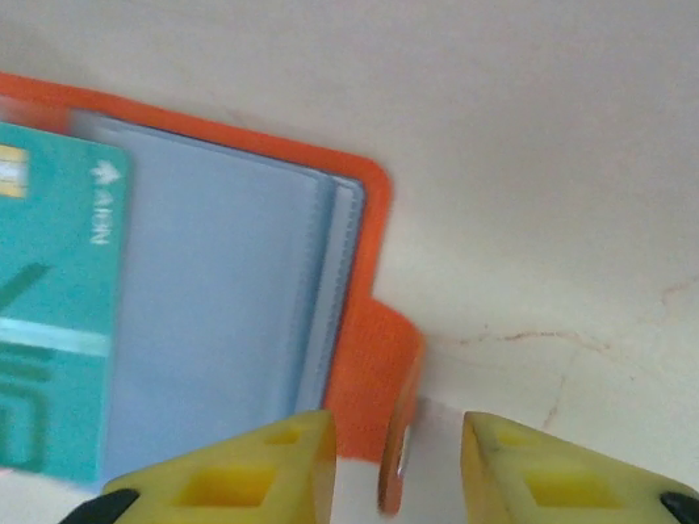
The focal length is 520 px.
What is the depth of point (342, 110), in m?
0.111
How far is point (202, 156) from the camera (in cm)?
11.8
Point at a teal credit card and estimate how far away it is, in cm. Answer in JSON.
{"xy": [50, 192], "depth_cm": 11.4}
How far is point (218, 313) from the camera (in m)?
0.124
